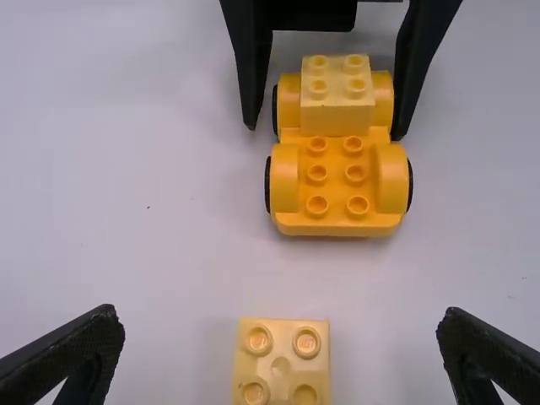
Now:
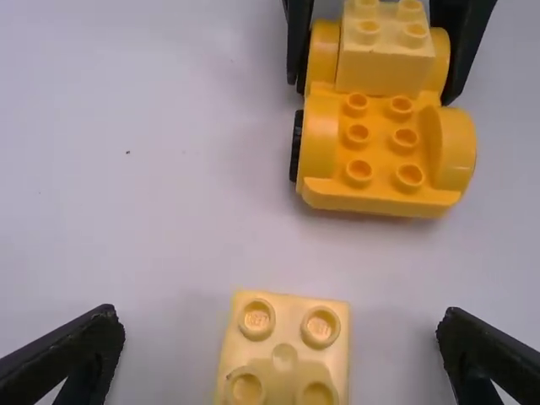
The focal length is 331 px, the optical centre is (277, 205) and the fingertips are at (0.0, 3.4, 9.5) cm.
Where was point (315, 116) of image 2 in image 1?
[279, 162]
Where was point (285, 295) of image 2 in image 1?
[277, 320]
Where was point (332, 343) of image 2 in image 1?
[316, 354]
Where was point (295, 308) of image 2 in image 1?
[286, 329]
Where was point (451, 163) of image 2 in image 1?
[389, 193]
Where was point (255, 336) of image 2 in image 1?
[258, 353]
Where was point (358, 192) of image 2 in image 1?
[317, 222]
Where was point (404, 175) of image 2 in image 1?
[354, 205]
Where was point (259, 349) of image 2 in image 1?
[262, 363]
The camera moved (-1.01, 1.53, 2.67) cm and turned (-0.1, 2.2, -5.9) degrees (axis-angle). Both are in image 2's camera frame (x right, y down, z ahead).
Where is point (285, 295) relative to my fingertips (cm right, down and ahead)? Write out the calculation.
Match in image 1: (277, 320)
Lens distortion: small
Without the rotation = (277, 320) rotated by (0.1, -2.2, 5.9) degrees = (253, 318)
Parallax in x = 253 - 285 = -32 px
Pixels from centre = 253 - 277 = -24 px
Depth = (focal length · move right - pixels from centre · move ahead) / parallax = (331 · (-1.01) - (-24) · 2.67) / (-32) = (-334.31 - (-64.08)) / (-32) = -270.23 / (-32) = 8.4 cm
Right of the camera = (x - centre x) · depth / focal length = (285 - 277) · 8.4 / 331 = 0.2 cm
Down from the camera = (y - centre y) · depth / focal length = (295 - 205) · 8.4 / 331 = 2.3 cm
From the fingertips = (right, down, depth) - fingertips = (0.2, 2.3, 8.4) - (0.0, 3.4, 9.5) = (0.2, -1.1, -1.1) cm
Between the fingers? maybe
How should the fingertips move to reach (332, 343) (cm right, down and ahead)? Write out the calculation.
Match in image 1: (316, 354)
Lens distortion: small
Without the rotation = (316, 354) rotated by (0.1, -2.2, 5.9) degrees = (288, 355)
Parallax in x = 288 - 332 = -44 px
Pixels from centre = 288 - 277 = 11 px
Depth = (focal length · move right - pixels from centre · move ahead) / parallax = (331 · (-1.01) - 11 · 2.67) / (-44) = (-334.31 - 29.37) / (-44) = -363.68 / (-44) = 8.3 cm
Right of the camera = (x - centre x) · depth / focal length = (332 - 277) · 8.3 / 331 = 1.4 cm
Down from the camera = (y - centre y) · depth / focal length = (343 - 205) · 8.3 / 331 = 3.5 cm
From the fingertips = (right, down, depth) - fingertips = (1.4, 3.5, 8.3) - (0.0, 3.4, 9.5) = (1.4, 0.1, -1.2) cm
Between the fingers? yes
